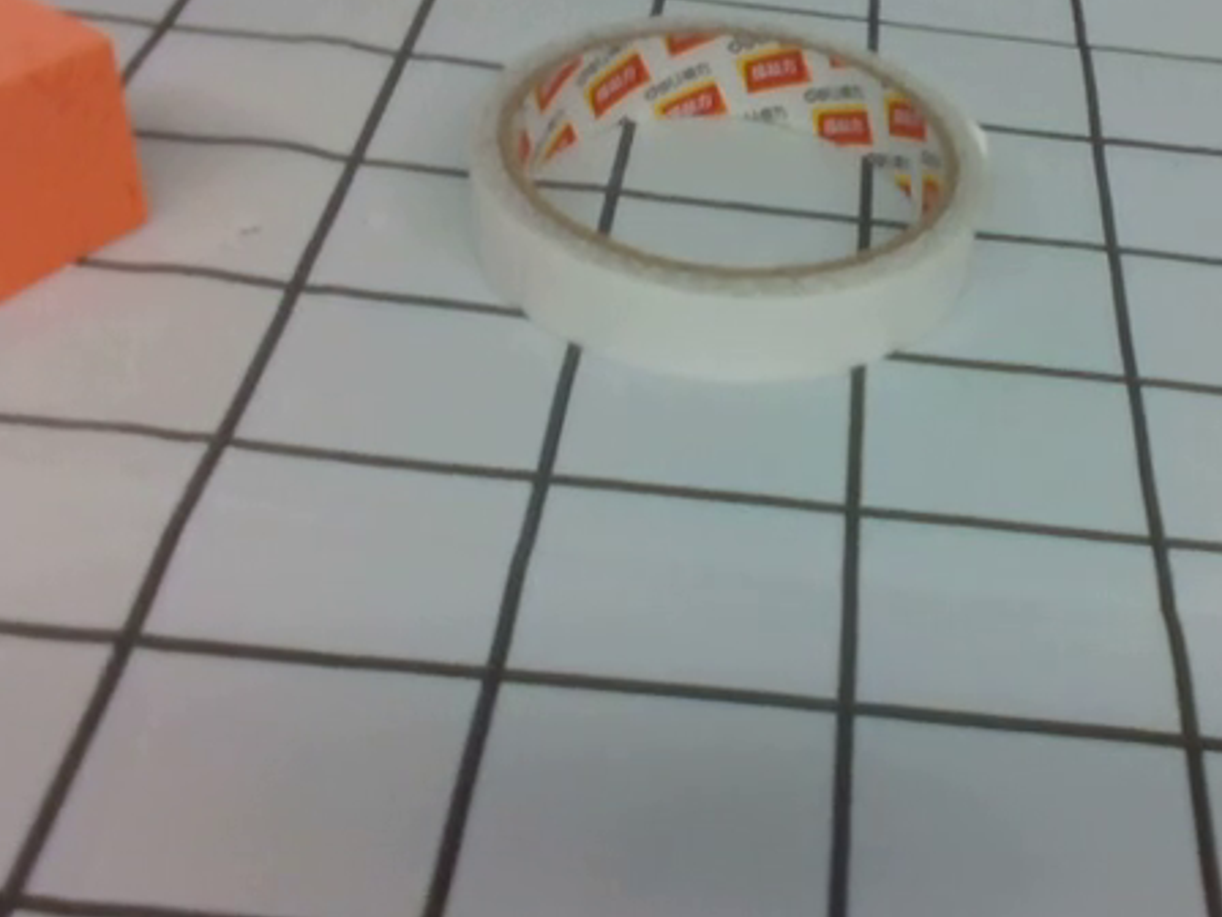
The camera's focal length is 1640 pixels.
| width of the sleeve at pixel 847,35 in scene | not in frame |
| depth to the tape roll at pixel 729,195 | 317 mm |
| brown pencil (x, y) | no brown pencil visible |
